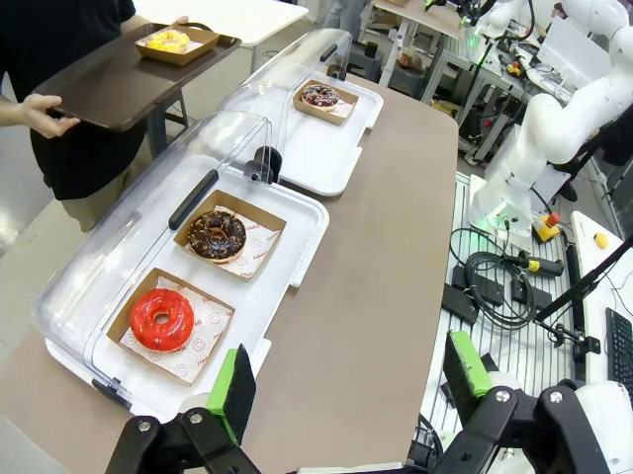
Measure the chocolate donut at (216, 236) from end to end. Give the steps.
Physical size ≈ 9.2 cm
Endpoints: (188, 237), (245, 237)
Size in pixels = 245 - 188 = 57 px
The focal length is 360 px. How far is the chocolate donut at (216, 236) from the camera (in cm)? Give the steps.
Distance = focal length × physical size / size in pixels = 360 × 9.2 / 57 = 58.1 cm
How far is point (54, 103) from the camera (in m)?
0.43
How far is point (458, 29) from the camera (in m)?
1.79
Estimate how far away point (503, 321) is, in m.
0.76
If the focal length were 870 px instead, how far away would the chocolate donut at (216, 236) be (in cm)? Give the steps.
Distance = focal length × physical size / size in pixels = 870 × 9.2 / 57 = 140.4 cm
